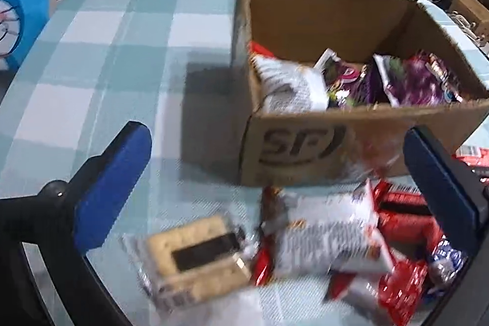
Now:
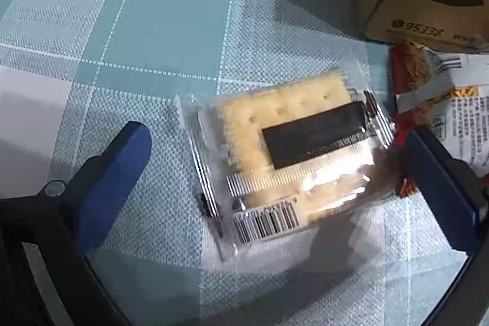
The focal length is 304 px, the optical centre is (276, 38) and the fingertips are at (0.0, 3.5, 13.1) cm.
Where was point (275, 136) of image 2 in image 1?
[179, 255]
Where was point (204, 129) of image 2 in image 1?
[141, 251]
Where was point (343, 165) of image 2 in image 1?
[220, 269]
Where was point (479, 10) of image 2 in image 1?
[315, 164]
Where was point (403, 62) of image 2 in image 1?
[269, 200]
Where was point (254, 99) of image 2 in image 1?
[166, 234]
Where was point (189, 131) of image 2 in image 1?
[133, 253]
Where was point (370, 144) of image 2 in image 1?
[238, 257]
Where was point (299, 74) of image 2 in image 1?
[197, 215]
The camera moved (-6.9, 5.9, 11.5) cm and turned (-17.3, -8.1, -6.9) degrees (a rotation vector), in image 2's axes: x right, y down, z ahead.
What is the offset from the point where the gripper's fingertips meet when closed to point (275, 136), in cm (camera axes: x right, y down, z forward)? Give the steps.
Match in image 1: (179, 255)
Lens distortion: too large to triangulate
Estimated depth ≈ 14.6 cm
Right of the camera ≈ 0.0 cm
Down from the camera ≈ 4.9 cm
From the fingertips = (right, down, depth) − fingertips = (0.0, 4.9, 14.6) − (0.0, 3.5, 13.1) = (0.0, 1.4, 1.5) cm
Between the fingers? maybe
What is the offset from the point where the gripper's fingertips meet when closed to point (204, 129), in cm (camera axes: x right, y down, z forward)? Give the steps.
Match in image 1: (141, 251)
Lens distortion: too large to triangulate
Estimated depth ≈ 15.3 cm
Right of the camera ≈ -3.8 cm
Down from the camera ≈ 4.8 cm
From the fingertips = (right, down, depth) − fingertips = (-3.8, 4.8, 15.3) − (0.0, 3.5, 13.1) = (-3.8, 1.3, 2.2) cm
Between the fingers? no
